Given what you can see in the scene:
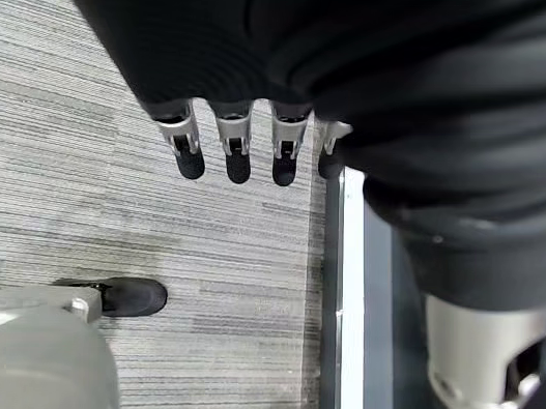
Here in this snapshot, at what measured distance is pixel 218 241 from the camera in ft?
2.114

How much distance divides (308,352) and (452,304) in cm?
66.7

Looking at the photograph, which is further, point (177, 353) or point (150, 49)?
point (177, 353)

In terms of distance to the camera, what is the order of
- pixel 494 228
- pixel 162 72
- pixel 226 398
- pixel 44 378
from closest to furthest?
pixel 494 228 → pixel 162 72 → pixel 44 378 → pixel 226 398

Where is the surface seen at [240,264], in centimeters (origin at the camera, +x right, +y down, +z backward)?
(-6.4, 12.2, -65.1)

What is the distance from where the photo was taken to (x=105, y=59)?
64.2 cm

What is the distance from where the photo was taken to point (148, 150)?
0.634 m

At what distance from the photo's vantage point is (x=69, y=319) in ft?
0.832

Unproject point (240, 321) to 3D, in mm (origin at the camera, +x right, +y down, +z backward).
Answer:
(-62, 230, -628)

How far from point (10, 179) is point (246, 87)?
2.044 feet

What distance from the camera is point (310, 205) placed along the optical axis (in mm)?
738

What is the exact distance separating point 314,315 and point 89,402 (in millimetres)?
561

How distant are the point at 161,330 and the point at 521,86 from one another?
627 millimetres

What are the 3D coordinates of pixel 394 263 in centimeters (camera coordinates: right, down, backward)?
(23.5, 11.4, -61.4)

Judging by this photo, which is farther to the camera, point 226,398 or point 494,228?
point 226,398

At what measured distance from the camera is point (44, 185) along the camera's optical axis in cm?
55.8

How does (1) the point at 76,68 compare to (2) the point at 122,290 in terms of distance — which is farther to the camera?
(1) the point at 76,68

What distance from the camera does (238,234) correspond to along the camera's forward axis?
663 mm

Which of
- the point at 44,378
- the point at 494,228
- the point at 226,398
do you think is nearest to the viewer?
the point at 494,228

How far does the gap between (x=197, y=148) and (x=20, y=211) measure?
0.525m

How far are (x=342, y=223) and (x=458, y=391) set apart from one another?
1.737ft

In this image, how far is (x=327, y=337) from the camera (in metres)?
0.596

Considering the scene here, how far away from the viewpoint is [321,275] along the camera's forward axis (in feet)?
2.330
